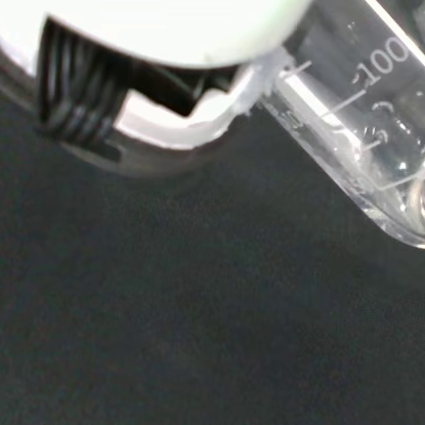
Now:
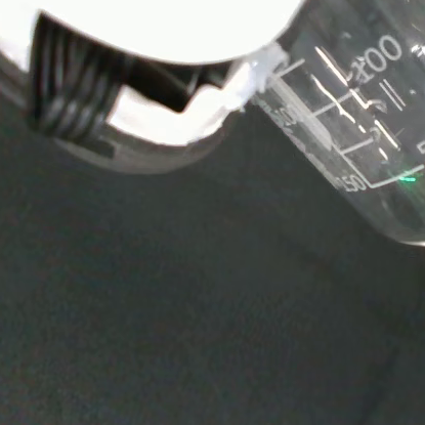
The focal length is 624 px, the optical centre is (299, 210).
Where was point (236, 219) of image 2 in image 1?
[357, 292]
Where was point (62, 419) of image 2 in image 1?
out of view
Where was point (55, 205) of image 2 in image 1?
[166, 289]
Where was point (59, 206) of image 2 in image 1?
[170, 290]
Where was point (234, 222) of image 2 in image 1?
[355, 296]
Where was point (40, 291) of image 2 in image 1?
[155, 380]
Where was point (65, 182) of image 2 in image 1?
[174, 266]
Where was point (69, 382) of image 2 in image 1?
out of view
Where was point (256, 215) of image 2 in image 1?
[380, 286]
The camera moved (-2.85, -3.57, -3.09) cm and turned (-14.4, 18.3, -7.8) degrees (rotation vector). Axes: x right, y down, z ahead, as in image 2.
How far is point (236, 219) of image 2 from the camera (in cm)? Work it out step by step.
In image 1: (357, 292)
Lens distortion: small
Corrected for the turn = (357, 292) rotated by (14.4, -18.3, 7.8) degrees = (154, 127)
Disparity in y = 127 - 219 = -92 px
Pixels from centre = 127 - 210 = -83 px
Depth = (focal length · move down - pixels from centre · move ahead) / disparity = (624 · (-3.57) - (-83) · (-3.09)) / (-92) = (-2227.68 - 256.47) / (-92) = -2484.15 / (-92) = 27.0 cm
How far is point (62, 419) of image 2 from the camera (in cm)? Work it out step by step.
In image 1: out of view, so can't triangulate
Estimated depth ≈ 23.8 cm
